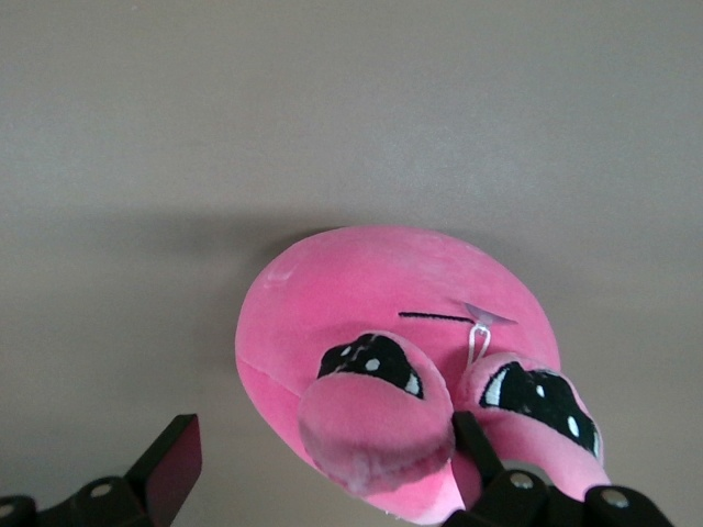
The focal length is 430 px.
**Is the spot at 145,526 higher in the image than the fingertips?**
no

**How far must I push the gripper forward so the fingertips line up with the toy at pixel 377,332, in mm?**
5 mm

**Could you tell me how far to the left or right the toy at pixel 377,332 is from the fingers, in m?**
right: 0.020 m

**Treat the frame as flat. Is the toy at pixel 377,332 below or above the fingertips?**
above

